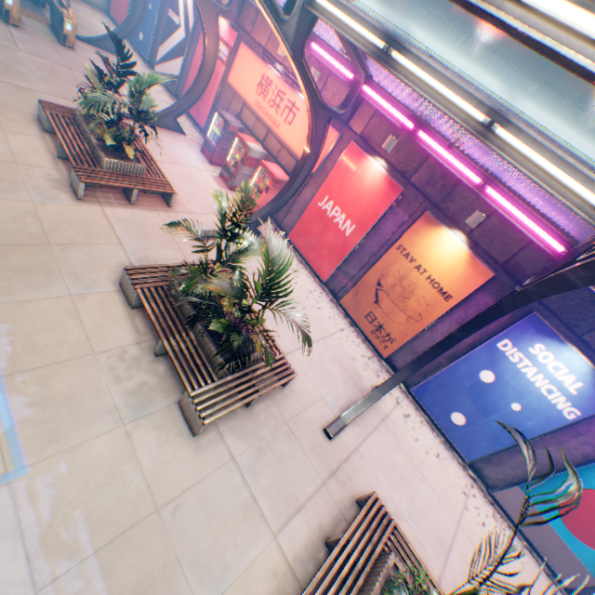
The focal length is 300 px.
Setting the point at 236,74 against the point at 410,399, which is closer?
the point at 410,399

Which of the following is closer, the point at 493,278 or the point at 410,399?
the point at 493,278

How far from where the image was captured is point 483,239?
8141 millimetres

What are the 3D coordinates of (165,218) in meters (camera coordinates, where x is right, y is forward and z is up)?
(-4.20, 9.50, 2.54)

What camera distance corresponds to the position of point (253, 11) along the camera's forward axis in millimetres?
12086

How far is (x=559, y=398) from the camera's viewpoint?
7.52 metres

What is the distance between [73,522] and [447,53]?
43.2ft

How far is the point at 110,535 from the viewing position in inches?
168

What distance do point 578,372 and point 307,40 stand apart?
10.1 meters

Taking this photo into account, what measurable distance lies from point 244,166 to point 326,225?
446 cm

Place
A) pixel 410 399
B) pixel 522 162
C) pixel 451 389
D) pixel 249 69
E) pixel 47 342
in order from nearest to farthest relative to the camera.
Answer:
pixel 522 162 < pixel 47 342 < pixel 451 389 < pixel 410 399 < pixel 249 69

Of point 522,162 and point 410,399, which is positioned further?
point 410,399

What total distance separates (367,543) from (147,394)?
502cm

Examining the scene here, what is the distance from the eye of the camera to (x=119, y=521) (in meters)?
4.40

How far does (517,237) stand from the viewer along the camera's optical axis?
767cm

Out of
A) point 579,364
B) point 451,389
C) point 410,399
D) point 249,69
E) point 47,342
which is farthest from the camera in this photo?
point 249,69

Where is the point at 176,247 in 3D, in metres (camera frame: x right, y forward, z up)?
(-3.61, 8.86, 1.48)

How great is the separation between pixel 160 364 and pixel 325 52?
406 inches

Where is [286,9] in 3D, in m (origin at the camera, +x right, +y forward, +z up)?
(-0.22, 6.11, 5.91)

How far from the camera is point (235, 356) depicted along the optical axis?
5352 mm

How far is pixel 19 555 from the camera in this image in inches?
147

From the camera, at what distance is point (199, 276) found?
5.70 meters

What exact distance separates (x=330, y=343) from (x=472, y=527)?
20.2ft
